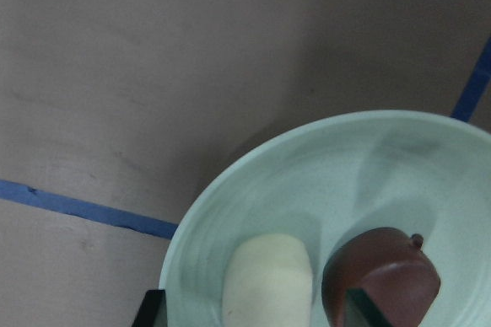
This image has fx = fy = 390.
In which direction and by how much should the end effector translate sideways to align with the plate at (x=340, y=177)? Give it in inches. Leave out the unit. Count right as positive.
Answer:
+1.8
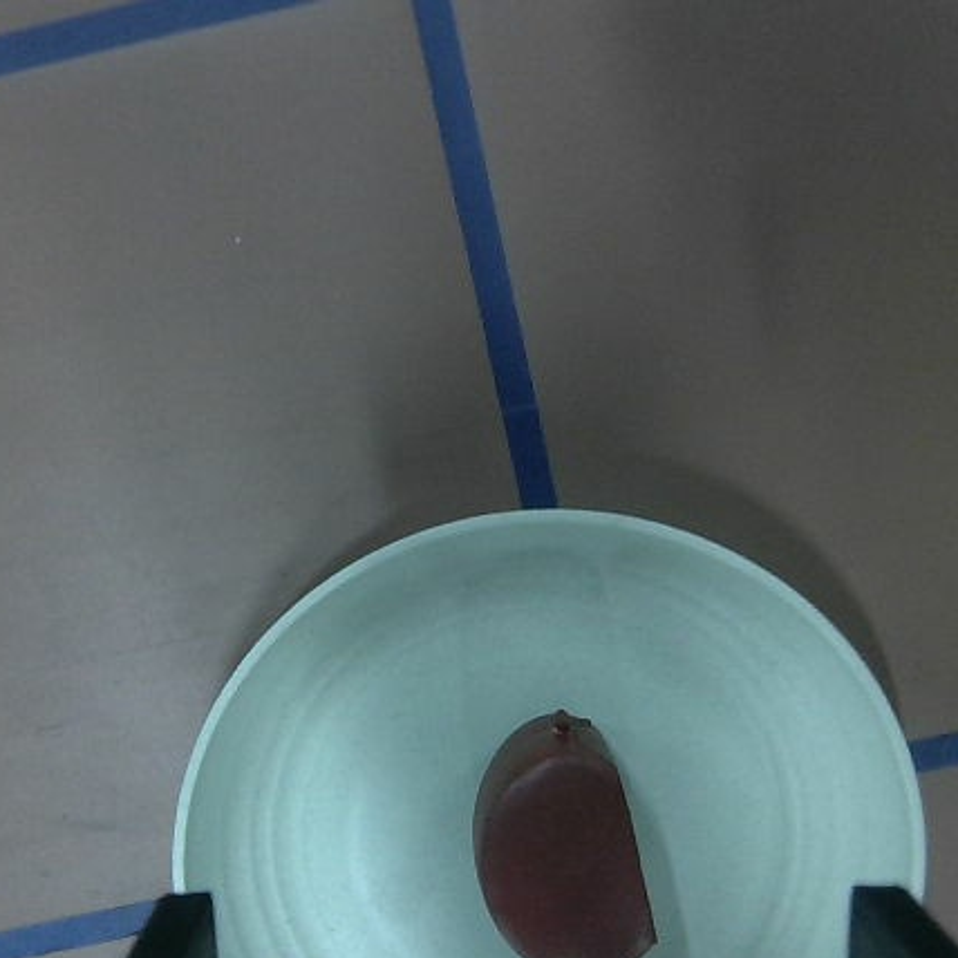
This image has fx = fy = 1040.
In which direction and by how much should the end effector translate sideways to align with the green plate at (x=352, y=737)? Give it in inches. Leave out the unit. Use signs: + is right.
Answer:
-1.5
